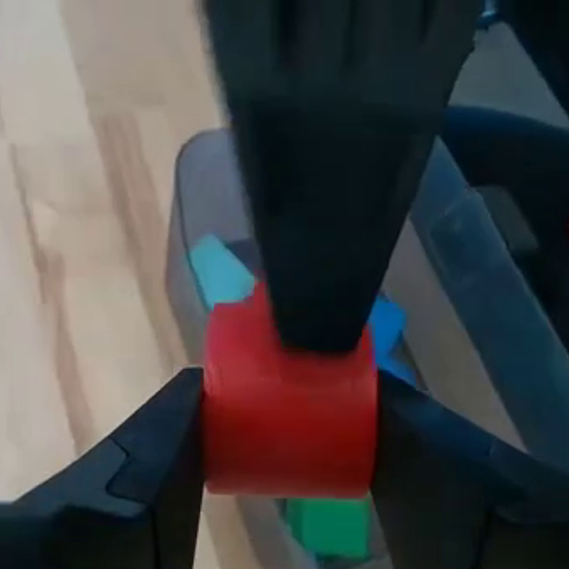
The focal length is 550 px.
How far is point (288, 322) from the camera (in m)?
0.087
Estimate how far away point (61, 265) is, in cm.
27.4
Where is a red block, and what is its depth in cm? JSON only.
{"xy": [288, 413], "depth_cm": 9.1}
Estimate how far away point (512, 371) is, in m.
0.286
